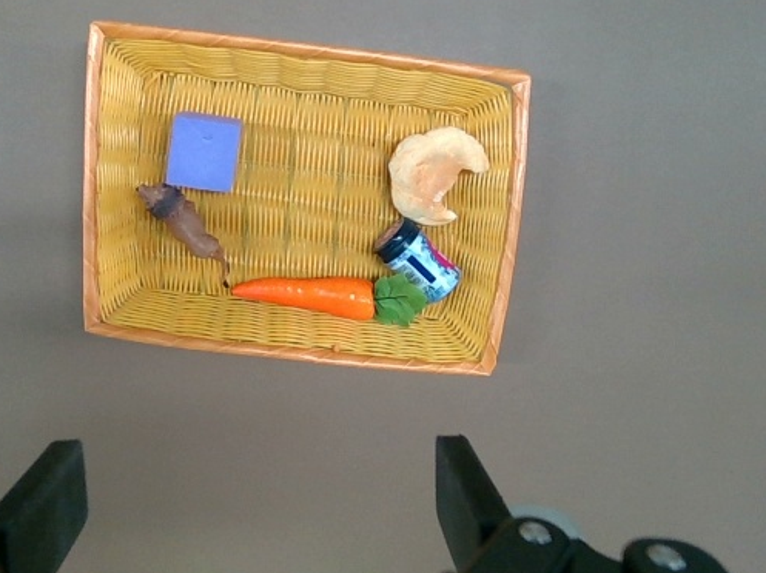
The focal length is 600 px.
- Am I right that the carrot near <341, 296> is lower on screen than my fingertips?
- No.
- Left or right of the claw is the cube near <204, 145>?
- Left.
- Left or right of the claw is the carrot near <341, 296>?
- Right.
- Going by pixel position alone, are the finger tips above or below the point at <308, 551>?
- Above.
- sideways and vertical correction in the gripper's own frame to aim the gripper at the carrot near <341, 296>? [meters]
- Right 0.052 m, down 0.054 m.
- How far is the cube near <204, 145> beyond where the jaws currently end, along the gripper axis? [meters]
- About 0.379 m.
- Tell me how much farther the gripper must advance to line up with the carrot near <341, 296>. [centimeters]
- About 41.4 cm.
